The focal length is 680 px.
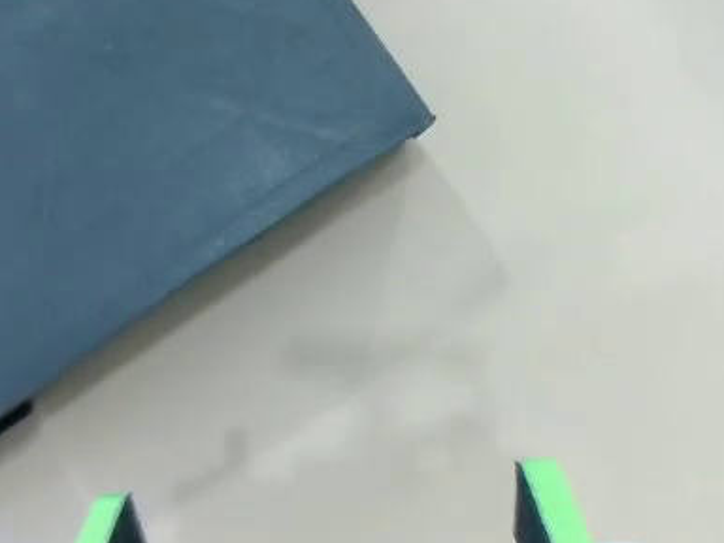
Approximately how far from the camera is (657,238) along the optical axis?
306 millimetres

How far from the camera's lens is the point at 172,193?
250mm

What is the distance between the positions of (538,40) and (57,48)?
8.90 inches

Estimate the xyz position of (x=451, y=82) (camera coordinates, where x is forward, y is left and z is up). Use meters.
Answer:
(0.324, -0.044, 0.092)

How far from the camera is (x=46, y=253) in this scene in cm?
24.6

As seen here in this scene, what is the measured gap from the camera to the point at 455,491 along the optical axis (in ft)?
0.95

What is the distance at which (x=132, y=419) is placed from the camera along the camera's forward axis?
0.30 metres

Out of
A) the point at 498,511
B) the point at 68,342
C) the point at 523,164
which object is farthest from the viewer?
the point at 523,164

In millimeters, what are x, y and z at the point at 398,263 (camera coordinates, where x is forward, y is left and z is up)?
(310, -17, 4)

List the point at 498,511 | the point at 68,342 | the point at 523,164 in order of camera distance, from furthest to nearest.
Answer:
the point at 523,164 > the point at 498,511 > the point at 68,342

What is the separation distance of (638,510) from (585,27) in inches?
9.35

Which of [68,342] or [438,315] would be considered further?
[438,315]

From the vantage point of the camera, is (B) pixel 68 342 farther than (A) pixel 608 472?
No

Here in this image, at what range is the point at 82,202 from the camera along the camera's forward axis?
0.808 ft

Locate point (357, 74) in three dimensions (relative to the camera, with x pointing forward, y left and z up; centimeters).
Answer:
(25.5, 0.1, 7.5)

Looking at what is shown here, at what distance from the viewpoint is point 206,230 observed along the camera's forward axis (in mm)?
251

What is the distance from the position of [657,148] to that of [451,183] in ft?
0.35

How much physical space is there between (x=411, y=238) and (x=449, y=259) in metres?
0.02

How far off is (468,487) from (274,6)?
0.22m

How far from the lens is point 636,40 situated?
324 mm

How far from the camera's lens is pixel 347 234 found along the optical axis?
1.027ft

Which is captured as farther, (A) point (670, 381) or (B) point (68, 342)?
(A) point (670, 381)
